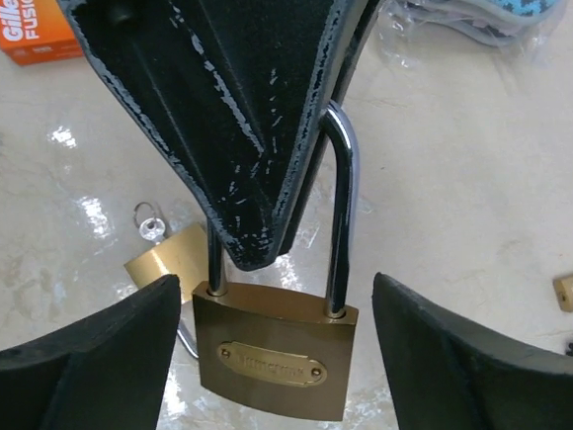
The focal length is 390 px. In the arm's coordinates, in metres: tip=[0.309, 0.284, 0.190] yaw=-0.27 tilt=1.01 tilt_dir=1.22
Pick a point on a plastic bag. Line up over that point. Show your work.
Plastic bag: pixel (479, 17)
Spot straight below the gripper: (275, 282)
Offset right in the picture ~ 0.190 m
Offset up in the picture ~ 0.224 m
Picture right, in the arm's axes = (cos(yaw), sin(yaw)) = (cos(-0.27), sin(-0.27)) = (0.964, -0.267)
Picture up, in the arm's axes = (-sin(yaw), cos(yaw)) = (0.267, 0.964)
Move = offset right * picture right + offset up * picture up = 0.190 * (0.964, -0.267) + 0.224 * (0.267, 0.964) = (0.243, 0.165) m
Goal = tip + move = (0.309, 0.284) + (0.243, 0.165) = (0.552, 0.449) m
Distance to move = sqrt(0.243**2 + 0.165**2) = 0.294 m
Lined up before moving (within 0.02 m)? 0.294 >= 0.02, so no
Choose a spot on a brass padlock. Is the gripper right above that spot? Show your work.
Brass padlock: pixel (277, 353)
Spot straight below the gripper: (275, 282)
Offset right in the picture ~ -0.002 m
Offset up in the picture ~ -0.023 m
Picture right, in the arm's axes = (cos(yaw), sin(yaw)) = (cos(-0.27), sin(-0.27)) = (0.964, -0.267)
Picture up, in the arm's axes = (-sin(yaw), cos(yaw)) = (0.267, 0.964)
Move = offset right * picture right + offset up * picture up = -0.002 * (0.964, -0.267) + (-0.023) * (0.267, 0.964) = (-0.008, -0.022) m
Goal = tip + move = (0.309, 0.284) + (-0.008, -0.022) = (0.301, 0.262) m
Distance to move = sqrt((-0.008)**2 + (-0.022)**2) = 0.023 m
Lined up (within 0.02 m)? 0.023 >= 0.02, so no
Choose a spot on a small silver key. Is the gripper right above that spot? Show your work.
Small silver key: pixel (150, 226)
Spot straight below the gripper: (275, 282)
Offset right in the picture ~ -0.082 m
Offset up in the picture ~ 0.046 m
Picture right, in the arm's axes = (cos(yaw), sin(yaw)) = (cos(-0.27), sin(-0.27)) = (0.964, -0.267)
Picture up, in the arm's axes = (-sin(yaw), cos(yaw)) = (0.267, 0.964)
Move = offset right * picture right + offset up * picture up = -0.082 * (0.964, -0.267) + 0.046 * (0.267, 0.964) = (-0.067, 0.066) m
Goal = tip + move = (0.309, 0.284) + (-0.067, 0.066) = (0.242, 0.350) m
Distance to move = sqrt((-0.067)**2 + 0.066**2) = 0.094 m
Lined up (within 0.02 m)? 0.094 >= 0.02, so no
